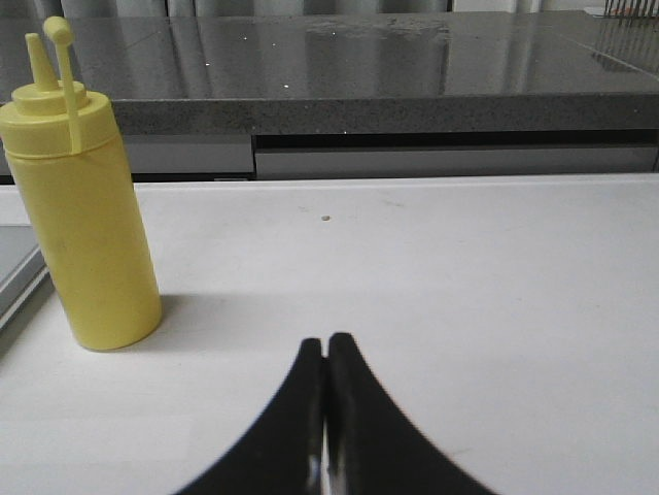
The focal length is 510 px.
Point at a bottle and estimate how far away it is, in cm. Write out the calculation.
Location: (88, 221)
Edge pixels: (29, 34), (123, 347)
Apparent size = sqrt((123 - 29)^2 + (347 - 34)^2) = 327 px
Actual size ≈ 20.1 cm
Distance from the camera = focal length * actual size / apparent size = 510 * 20.1 / 327 = 31.3 cm
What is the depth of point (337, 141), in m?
0.58
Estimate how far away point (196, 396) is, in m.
0.32
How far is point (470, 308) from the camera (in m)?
0.38
